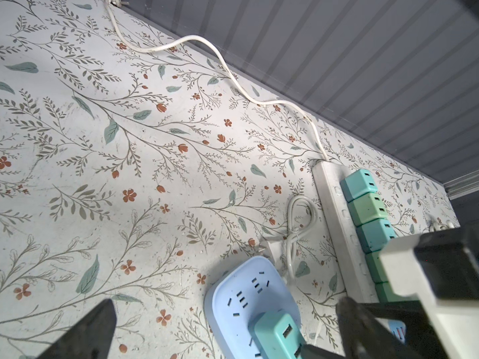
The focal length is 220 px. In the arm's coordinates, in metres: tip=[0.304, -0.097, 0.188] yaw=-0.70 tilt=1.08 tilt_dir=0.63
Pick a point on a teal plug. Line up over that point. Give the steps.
Teal plug: at (276, 333)
Going straight down, the gripper lands at: (154, 325)
Gap right in the image ≈ 0.094 m
Gap up in the image ≈ -0.008 m
Image right, in the arm's axes = (cos(yaw), sin(yaw)) = (cos(-0.70), sin(-0.70)) = (0.765, -0.644)
Image up, in the arm's axes = (-sin(yaw), cos(yaw)) = (0.644, 0.765)
Move = gap right * image right + gap up * image up = 0.094 * (0.765, -0.644) + (-0.008) * (0.644, 0.765) = (0.067, -0.067) m
Target = tip + move = (0.304, -0.097) + (0.067, -0.067) = (0.371, -0.164) m
Distance to move = sqrt(0.067^2 + (-0.067)^2) = 0.095 m
Lined up already (within 0.02 m)? 0.095 >= 0.02, so no
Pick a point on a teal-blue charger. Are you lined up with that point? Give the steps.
Teal-blue charger: at (358, 185)
Going straight down, the gripper lands at: (154, 325)
Gap right in the image ≈ 0.298 m
Gap up in the image ≈ 0.192 m
Image right, in the arm's axes = (cos(yaw), sin(yaw)) = (cos(-0.70), sin(-0.70)) = (0.765, -0.644)
Image up, in the arm's axes = (-sin(yaw), cos(yaw)) = (0.644, 0.765)
Move = gap right * image right + gap up * image up = 0.298 * (0.765, -0.644) + 0.192 * (0.644, 0.765) = (0.352, -0.045) m
Target = tip + move = (0.304, -0.097) + (0.352, -0.045) = (0.656, -0.142) m
Distance to move = sqrt(0.352^2 + (-0.045)^2) = 0.355 m
Lined up (within 0.02 m)? 0.355 >= 0.02, so no
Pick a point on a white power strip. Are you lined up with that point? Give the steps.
White power strip: at (329, 173)
Going straight down, the gripper lands at: (154, 325)
Gap right in the image ≈ 0.274 m
Gap up in the image ≈ 0.227 m
Image right, in the arm's axes = (cos(yaw), sin(yaw)) = (cos(-0.70), sin(-0.70)) = (0.765, -0.644)
Image up, in the arm's axes = (-sin(yaw), cos(yaw)) = (0.644, 0.765)
Move = gap right * image right + gap up * image up = 0.274 * (0.765, -0.644) + 0.227 * (0.644, 0.765) = (0.356, -0.003) m
Target = tip + move = (0.304, -0.097) + (0.356, -0.003) = (0.660, -0.100) m
Distance to move = sqrt(0.356^2 + (-0.003)^2) = 0.356 m
Lined up (within 0.02 m)? 0.356 >= 0.02, so no
